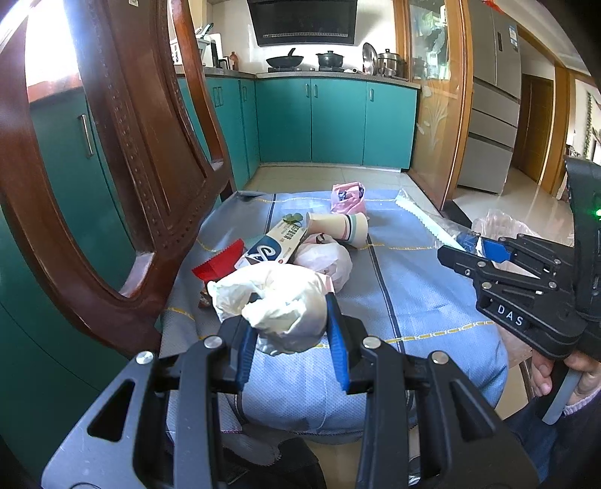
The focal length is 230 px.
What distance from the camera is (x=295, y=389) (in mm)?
186

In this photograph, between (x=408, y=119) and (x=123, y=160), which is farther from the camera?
(x=408, y=119)

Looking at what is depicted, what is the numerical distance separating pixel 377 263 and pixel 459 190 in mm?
1923

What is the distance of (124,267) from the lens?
19.64 inches

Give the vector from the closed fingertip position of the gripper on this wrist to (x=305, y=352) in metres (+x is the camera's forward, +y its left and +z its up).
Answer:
(0.088, -0.015, -0.079)

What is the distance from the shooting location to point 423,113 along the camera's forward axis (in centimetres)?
137.6

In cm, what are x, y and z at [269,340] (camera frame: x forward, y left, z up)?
(9.9, 1.0, -4.5)

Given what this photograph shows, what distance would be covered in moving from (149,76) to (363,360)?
34.2 cm

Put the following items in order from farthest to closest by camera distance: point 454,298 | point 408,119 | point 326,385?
point 408,119, point 454,298, point 326,385

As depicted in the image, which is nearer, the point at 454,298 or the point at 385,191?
the point at 454,298

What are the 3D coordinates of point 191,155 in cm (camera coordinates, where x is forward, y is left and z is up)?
(30.5, 15.0, 12.9)

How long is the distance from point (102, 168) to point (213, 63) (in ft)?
3.267

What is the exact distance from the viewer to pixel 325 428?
17.6 centimetres

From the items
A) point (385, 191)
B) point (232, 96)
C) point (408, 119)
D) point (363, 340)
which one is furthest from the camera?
point (408, 119)

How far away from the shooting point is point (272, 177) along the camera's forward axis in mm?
1701

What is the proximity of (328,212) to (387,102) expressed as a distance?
1604 mm

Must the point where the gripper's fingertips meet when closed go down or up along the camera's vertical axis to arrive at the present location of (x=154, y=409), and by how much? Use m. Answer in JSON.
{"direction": "down", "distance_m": 0.017}

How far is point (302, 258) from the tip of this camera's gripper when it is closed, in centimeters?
12.2

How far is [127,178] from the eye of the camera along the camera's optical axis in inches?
6.85

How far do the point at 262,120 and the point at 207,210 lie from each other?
63.23 inches

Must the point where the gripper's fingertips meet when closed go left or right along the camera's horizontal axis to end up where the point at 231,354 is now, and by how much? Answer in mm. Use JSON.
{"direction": "left", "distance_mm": 21}

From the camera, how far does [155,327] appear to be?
192 millimetres

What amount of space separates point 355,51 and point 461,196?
161.7 centimetres

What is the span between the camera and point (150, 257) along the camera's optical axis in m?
0.197

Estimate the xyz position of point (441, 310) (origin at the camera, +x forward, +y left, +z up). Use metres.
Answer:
(0.235, -0.187, -0.086)

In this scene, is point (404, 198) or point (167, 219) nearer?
point (404, 198)

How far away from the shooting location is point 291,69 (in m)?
1.506
